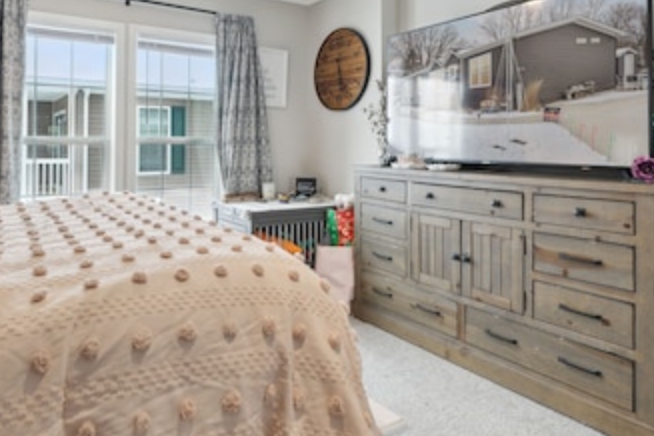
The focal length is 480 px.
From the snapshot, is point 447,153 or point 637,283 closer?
point 637,283

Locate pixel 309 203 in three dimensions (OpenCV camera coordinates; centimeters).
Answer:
(-19, -15, 400)

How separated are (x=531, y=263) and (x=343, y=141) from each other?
6.77ft

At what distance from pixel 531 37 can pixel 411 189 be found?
109cm

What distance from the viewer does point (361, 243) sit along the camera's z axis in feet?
11.7

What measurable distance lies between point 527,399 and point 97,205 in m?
2.28

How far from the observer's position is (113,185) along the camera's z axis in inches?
140

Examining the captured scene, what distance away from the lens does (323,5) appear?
4.22 meters

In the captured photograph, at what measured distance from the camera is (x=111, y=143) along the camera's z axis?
11.5 ft

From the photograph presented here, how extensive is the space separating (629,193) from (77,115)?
345 centimetres

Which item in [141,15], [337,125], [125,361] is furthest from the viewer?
[337,125]

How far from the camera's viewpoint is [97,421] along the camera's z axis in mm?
842

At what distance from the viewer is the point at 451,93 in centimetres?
308

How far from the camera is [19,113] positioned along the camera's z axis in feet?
9.74

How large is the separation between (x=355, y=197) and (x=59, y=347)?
2.92 meters

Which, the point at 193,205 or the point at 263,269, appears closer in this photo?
the point at 263,269

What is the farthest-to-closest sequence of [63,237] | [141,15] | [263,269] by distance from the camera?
[141,15] > [63,237] > [263,269]

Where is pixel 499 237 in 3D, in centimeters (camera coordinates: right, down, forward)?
(88, 8, 270)

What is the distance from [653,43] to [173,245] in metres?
2.40

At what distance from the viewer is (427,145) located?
10.7ft

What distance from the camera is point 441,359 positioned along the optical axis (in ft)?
10.1

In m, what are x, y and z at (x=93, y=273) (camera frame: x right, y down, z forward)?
(-0.51, 0.11, 0.98)
